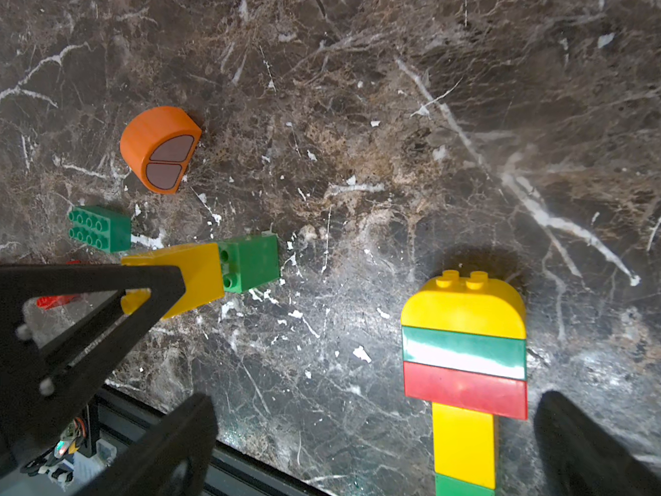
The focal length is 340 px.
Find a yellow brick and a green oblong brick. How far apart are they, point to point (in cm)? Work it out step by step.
Yellow brick: at (464, 429), depth ≈ 17.7 cm
Green oblong brick: at (488, 355), depth ≈ 16.8 cm
Gap across the image ≈ 4.1 cm
Depth gap = 17.7 − 16.8 = 0.9 cm
Straight-line distance = √(gap across the image² + depth gap²) = √(4.1² + 0.9²) = 4.2 cm
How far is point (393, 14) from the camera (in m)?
0.204
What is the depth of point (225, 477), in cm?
30.4
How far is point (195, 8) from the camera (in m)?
0.271
